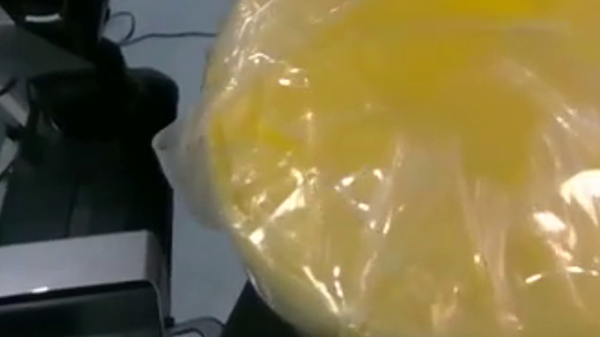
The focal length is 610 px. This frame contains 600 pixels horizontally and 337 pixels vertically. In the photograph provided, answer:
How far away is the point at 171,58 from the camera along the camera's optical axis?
5.597 feet

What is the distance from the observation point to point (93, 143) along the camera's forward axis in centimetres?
63.1

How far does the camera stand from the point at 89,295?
0.54m

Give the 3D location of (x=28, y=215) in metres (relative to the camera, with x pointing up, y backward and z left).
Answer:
(-0.041, -0.587, 0.235)

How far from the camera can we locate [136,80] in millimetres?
638

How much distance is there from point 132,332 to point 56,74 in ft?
0.76

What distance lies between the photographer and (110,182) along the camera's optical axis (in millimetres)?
604

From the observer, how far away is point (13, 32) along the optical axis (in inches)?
20.49

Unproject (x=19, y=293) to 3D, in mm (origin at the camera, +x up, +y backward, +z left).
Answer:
(-99, -538, 220)

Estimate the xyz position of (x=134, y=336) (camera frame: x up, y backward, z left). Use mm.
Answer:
(-139, -543, 134)

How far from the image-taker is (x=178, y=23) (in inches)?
70.11

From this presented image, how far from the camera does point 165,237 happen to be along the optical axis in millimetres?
582

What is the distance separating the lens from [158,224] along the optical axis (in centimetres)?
58.3

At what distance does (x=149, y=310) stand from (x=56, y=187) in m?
0.15
